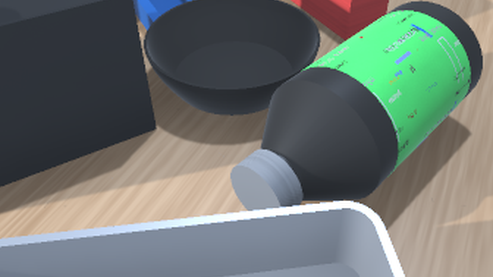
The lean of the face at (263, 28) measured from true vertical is 29 degrees.
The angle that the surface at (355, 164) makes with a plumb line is 17 degrees.
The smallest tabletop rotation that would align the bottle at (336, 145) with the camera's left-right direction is 45 degrees.
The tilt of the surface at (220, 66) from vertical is 90 degrees.
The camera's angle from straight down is 46 degrees.
